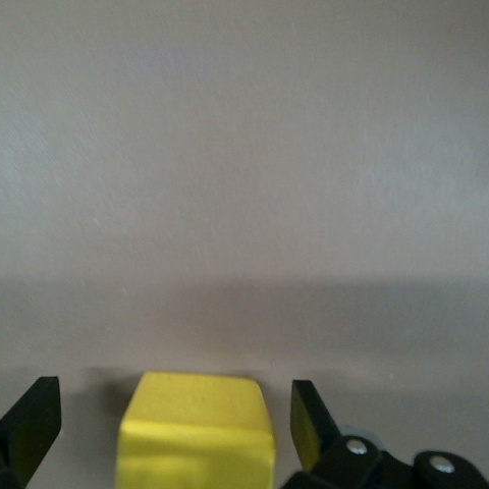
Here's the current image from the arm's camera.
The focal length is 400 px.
Prompt: how far to the yellow block located at (x=195, y=432) from the fingertips
Answer in m.
Response: Looks like 0.042 m.

